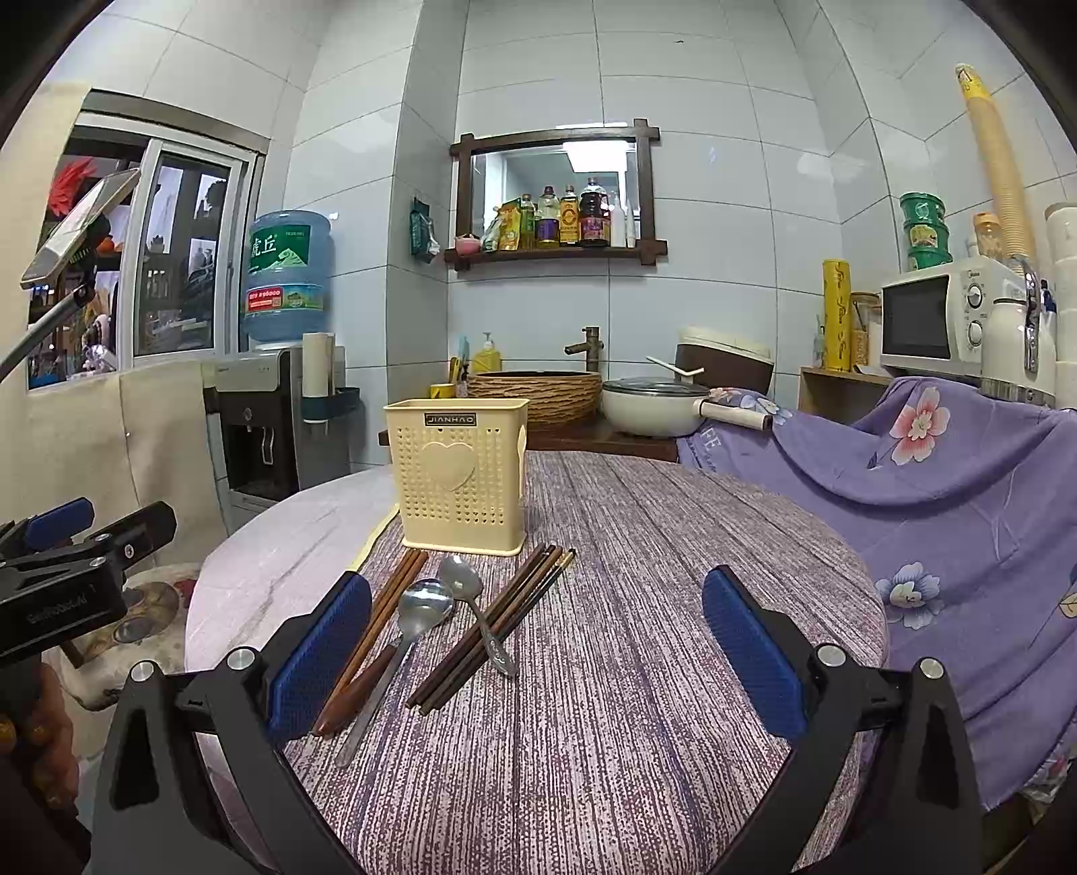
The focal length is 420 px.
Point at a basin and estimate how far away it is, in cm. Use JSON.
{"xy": [563, 396], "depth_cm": 105.3}
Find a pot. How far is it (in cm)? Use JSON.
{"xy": [637, 405], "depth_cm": 96.7}
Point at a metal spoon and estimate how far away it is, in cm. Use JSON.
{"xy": [458, 575], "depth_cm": 36.0}
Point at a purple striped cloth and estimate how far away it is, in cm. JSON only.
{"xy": [626, 754], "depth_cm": 18.0}
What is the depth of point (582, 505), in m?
0.57
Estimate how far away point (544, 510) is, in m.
0.55
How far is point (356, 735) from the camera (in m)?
0.18
